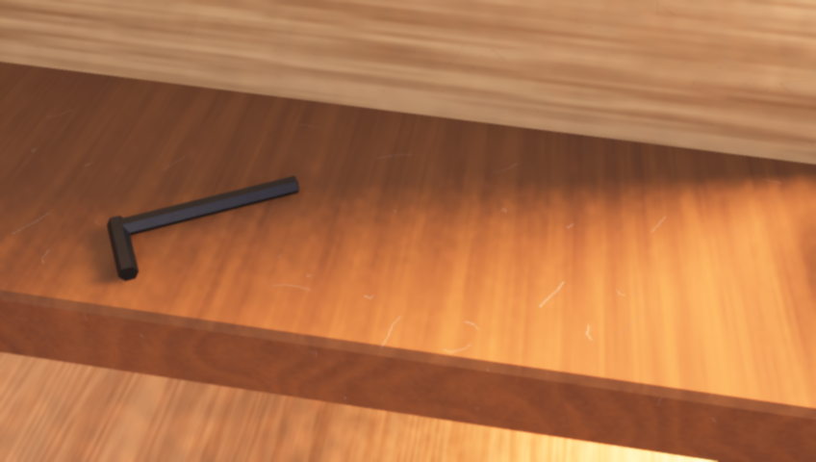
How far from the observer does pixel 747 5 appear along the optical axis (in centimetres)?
23.5

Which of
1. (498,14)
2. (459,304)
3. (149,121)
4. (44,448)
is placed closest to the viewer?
(459,304)

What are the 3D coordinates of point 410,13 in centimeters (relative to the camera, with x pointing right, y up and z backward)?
(0.1, 6.9, -25.6)

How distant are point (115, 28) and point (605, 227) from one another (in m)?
0.180

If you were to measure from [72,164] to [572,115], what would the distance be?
0.543 feet

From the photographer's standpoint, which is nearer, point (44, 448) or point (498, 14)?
point (498, 14)

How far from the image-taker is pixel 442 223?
0.244 meters

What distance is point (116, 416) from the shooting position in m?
1.034

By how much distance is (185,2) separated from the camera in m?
0.267

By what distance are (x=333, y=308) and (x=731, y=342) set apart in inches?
4.24

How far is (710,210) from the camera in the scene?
0.251 metres

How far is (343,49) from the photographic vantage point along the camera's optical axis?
0.884 ft

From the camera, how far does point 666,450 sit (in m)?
0.221

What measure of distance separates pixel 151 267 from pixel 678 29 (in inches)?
6.76

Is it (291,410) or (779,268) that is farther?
(291,410)

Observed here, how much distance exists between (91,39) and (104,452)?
83.4cm

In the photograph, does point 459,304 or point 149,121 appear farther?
point 149,121

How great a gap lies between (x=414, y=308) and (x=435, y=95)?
8.8cm

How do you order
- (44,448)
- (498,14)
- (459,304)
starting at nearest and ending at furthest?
(459,304), (498,14), (44,448)

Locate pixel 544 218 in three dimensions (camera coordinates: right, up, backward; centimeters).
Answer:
(4.2, 0.4, -24.7)

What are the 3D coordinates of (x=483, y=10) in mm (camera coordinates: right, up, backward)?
(24, 69, -250)

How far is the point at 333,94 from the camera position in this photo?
0.929 feet

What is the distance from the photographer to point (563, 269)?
0.760 ft
